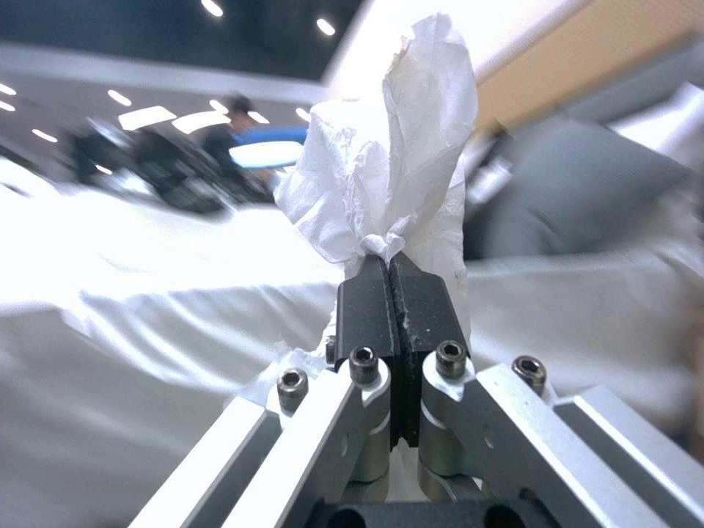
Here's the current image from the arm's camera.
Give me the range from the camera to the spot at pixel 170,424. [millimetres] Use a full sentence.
The estimated depth of the spot at pixel 170,424 from the camera is 403 millimetres.
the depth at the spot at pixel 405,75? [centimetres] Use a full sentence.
The depth of the spot at pixel 405,75 is 14.1 centimetres.
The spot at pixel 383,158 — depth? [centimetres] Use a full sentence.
The distance from the camera to the spot at pixel 383,158 is 14.7 centimetres.
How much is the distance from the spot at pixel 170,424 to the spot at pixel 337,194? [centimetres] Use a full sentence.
Measured point to point, the spot at pixel 170,424 and the spot at pixel 337,194 are 36.1 centimetres apart.
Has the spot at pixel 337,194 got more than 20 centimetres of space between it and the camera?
No.
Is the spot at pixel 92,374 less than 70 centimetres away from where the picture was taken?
Yes.
